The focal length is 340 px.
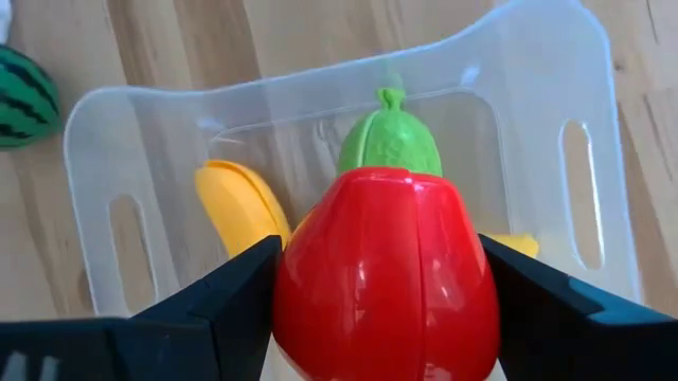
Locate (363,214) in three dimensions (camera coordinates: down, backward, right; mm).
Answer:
(5, -75, 4)

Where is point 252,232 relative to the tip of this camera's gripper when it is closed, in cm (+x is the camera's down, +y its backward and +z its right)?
(0.2, -6.8, -5.8)

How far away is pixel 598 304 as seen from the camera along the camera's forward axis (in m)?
0.062

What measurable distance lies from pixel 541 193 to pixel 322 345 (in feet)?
0.544

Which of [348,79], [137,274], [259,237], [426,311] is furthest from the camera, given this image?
[137,274]

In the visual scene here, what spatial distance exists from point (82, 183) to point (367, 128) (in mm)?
203

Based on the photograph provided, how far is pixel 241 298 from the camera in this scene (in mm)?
72

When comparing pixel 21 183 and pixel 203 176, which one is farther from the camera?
pixel 21 183

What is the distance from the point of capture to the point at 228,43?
212 mm

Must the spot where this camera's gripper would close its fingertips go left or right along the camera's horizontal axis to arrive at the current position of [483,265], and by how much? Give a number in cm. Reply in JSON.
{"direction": "right", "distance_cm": 2.2}

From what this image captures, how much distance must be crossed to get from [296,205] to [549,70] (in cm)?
16.5

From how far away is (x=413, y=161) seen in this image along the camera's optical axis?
157 millimetres

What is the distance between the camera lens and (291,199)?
0.213 metres

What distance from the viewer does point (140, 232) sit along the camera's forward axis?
0.743 feet

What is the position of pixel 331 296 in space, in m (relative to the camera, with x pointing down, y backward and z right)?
(0.022, -0.073, -0.003)

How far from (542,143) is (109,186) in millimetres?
272

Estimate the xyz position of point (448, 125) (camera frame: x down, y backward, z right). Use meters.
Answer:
(-0.038, -0.194, 0.060)

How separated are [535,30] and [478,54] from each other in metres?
0.033

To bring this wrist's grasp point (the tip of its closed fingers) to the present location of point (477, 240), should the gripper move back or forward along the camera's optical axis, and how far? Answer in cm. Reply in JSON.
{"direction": "back", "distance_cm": 2.7}

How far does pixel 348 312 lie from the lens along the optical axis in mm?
71

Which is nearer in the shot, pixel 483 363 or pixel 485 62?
pixel 483 363

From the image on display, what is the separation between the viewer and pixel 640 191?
7.27 inches

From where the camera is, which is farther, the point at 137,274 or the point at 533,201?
the point at 137,274

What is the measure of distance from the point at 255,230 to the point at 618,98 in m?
0.208

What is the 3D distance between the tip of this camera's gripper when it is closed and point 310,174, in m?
0.108

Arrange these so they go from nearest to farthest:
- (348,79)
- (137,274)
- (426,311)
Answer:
(426,311), (348,79), (137,274)

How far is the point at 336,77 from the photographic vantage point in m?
0.203
